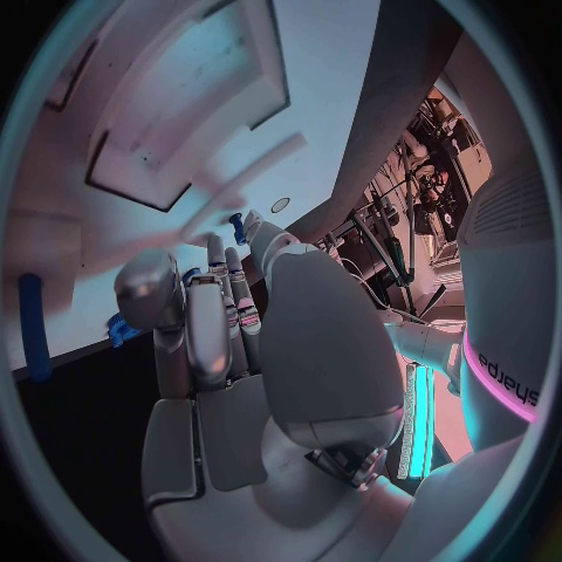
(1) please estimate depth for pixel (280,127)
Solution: It's roughly 7.8 cm from the lens.
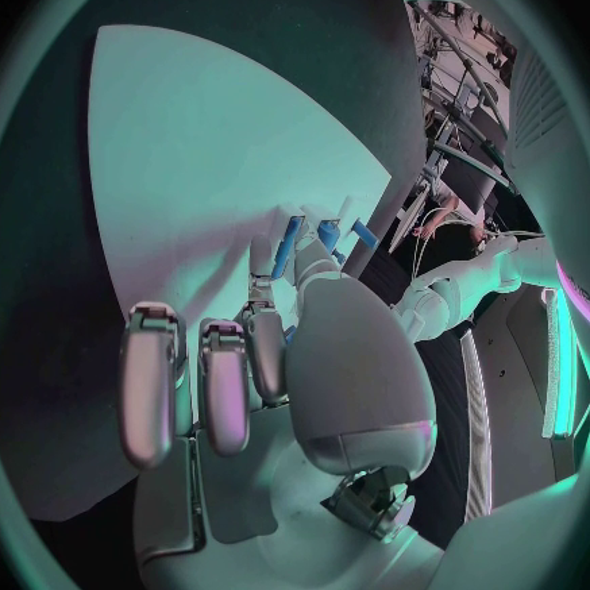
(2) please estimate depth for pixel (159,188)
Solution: It's roughly 6.3 cm from the lens.
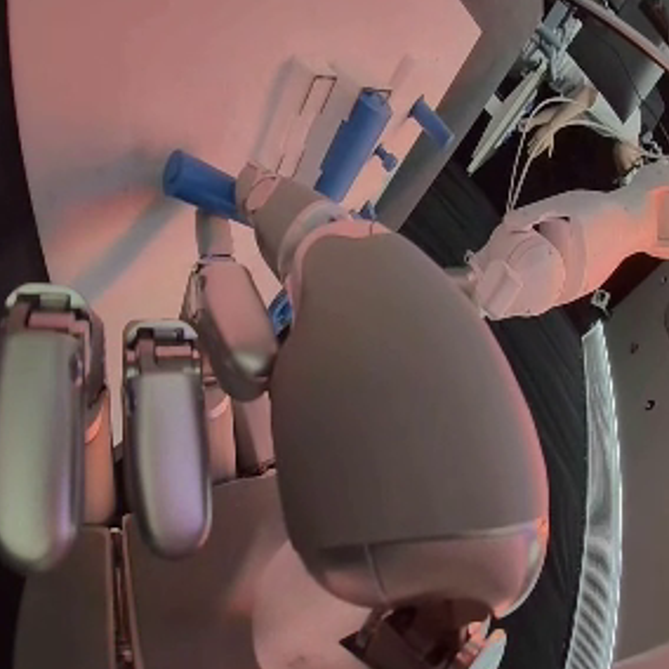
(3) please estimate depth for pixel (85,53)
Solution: It's roughly 5.4 cm from the lens.
